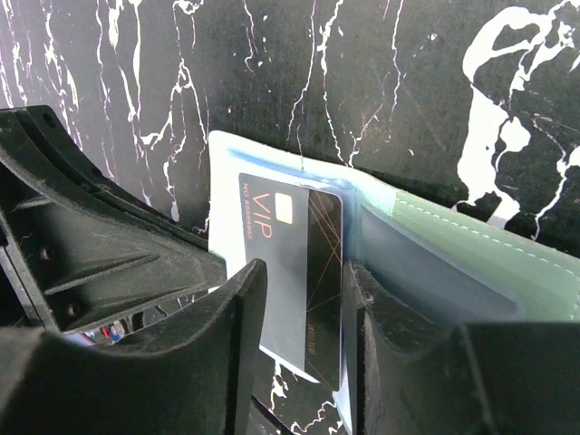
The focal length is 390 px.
Tell which is farther away: pixel (84, 267) or pixel (53, 67). pixel (53, 67)
Ranking pixel (85, 321) and pixel (374, 63) by distance from the camera, which comes out farther? pixel (85, 321)
closest to cam between pixel (188, 247) and pixel (431, 271)? pixel (431, 271)
Estimate how far pixel (431, 271) lies from pixel (188, 247) in the physical scene. 4.7 in
What's the depth of pixel (80, 220) in this frame? 7.1 in
Measure pixel (80, 220) to pixel (84, 267), straight line. 0.9 in
